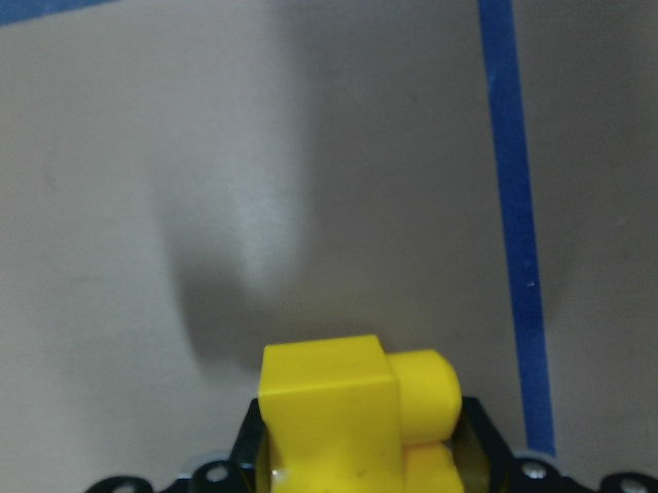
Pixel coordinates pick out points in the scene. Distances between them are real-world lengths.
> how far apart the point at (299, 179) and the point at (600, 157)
Roughly 9.7 centimeters.
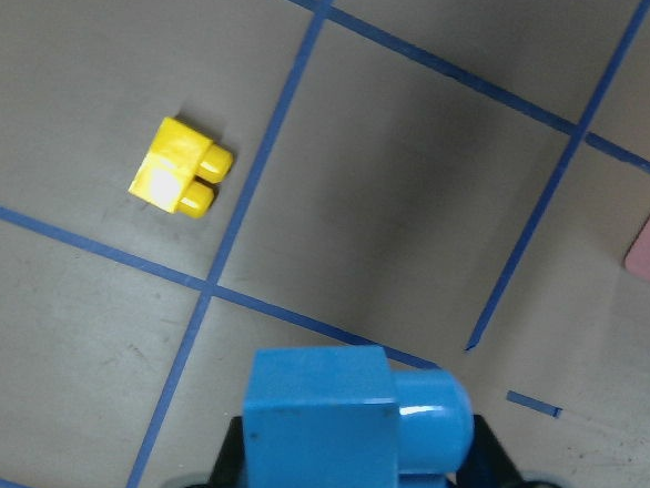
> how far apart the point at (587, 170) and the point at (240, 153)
Roughly 29.7 centimeters.
